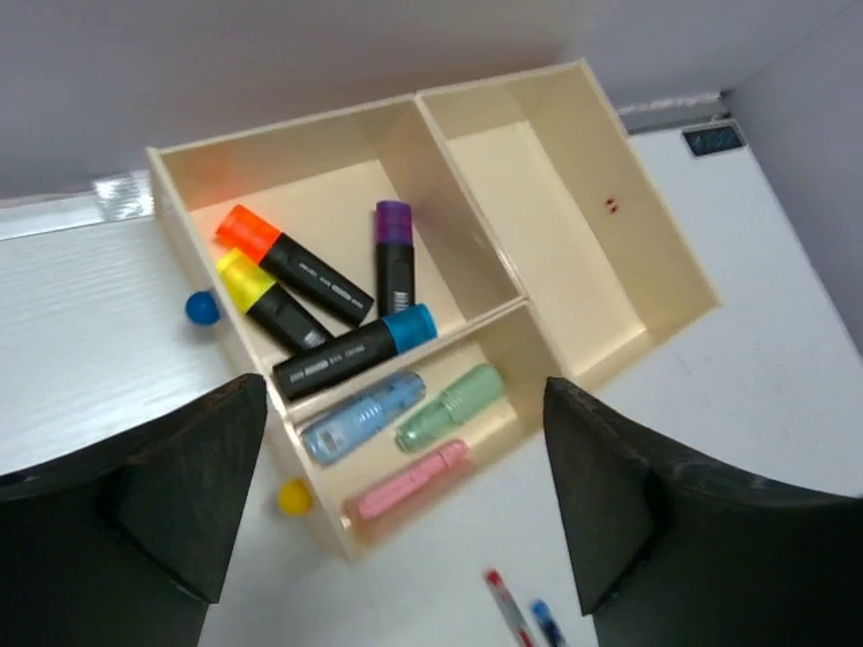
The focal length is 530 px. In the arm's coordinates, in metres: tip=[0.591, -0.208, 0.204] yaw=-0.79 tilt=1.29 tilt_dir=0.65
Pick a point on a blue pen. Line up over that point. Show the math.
Blue pen: pixel (343, 430)
Spot straight below the gripper: (303, 449)
Offset right in the picture ≈ 0.034 m
Offset up in the picture ≈ 0.020 m
Picture right, in the arm's axes = (cos(yaw), sin(yaw)) = (cos(-0.79), sin(-0.79)) = (0.704, -0.710)
Picture up, in the arm's axes = (-sin(yaw), cos(yaw)) = (0.710, 0.704)
Move = offset right * picture right + offset up * picture up = 0.034 * (0.704, -0.710) + 0.020 * (0.710, 0.704) = (0.038, -0.010) m
New position = tip + move = (0.591, -0.208) + (0.038, -0.010) = (0.629, -0.218) m
Distance to move = sqrt(0.038^2 + (-0.010)^2) = 0.039 m
Lined up to begin with (within 0.02 m)? 0.039 >= 0.02, so no
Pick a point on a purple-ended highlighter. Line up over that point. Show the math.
Purple-ended highlighter: pixel (394, 223)
Spot straight below the gripper: (303, 449)
Offset right in the picture ≈ 0.056 m
Offset up in the picture ≈ 0.161 m
Picture right, in the arm's axes = (cos(yaw), sin(yaw)) = (cos(-0.79), sin(-0.79)) = (0.704, -0.710)
Picture up, in the arm's axes = (-sin(yaw), cos(yaw)) = (0.710, 0.704)
Move = offset right * picture right + offset up * picture up = 0.056 * (0.704, -0.710) + 0.161 * (0.710, 0.704) = (0.154, 0.074) m
New position = tip + move = (0.591, -0.208) + (0.154, 0.074) = (0.745, -0.134) m
Distance to move = sqrt(0.154^2 + 0.074^2) = 0.171 m
Lined up to begin with (within 0.02 m)? 0.171 >= 0.02, so no
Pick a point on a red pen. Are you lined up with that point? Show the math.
Red pen: pixel (502, 593)
Spot straight below the gripper: (303, 449)
Offset right in the picture ≈ 0.152 m
Offset up in the picture ≈ -0.073 m
Picture right, in the arm's axes = (cos(yaw), sin(yaw)) = (cos(-0.79), sin(-0.79)) = (0.704, -0.710)
Picture up, in the arm's axes = (-sin(yaw), cos(yaw)) = (0.710, 0.704)
Move = offset right * picture right + offset up * picture up = 0.152 * (0.704, -0.710) + (-0.073) * (0.710, 0.704) = (0.055, -0.159) m
New position = tip + move = (0.591, -0.208) + (0.055, -0.159) = (0.646, -0.367) m
Distance to move = sqrt(0.055^2 + (-0.159)^2) = 0.168 m
Lined up (within 0.02 m)? 0.168 >= 0.02, so no
